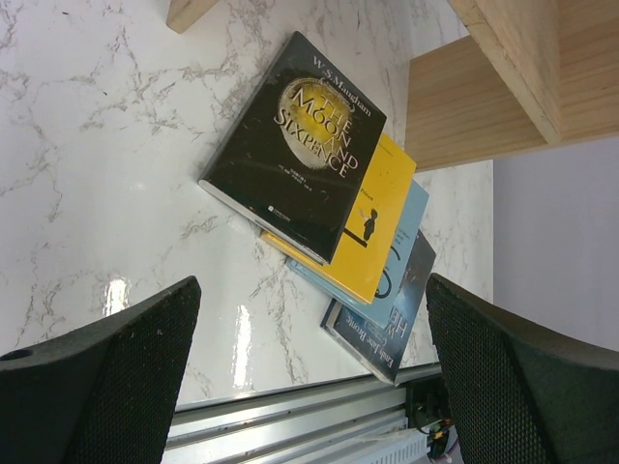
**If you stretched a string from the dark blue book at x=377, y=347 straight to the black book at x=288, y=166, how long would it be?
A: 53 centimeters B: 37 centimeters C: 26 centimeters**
C

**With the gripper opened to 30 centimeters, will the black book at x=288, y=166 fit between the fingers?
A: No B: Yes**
B

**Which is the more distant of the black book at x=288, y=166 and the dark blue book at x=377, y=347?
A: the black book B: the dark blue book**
B

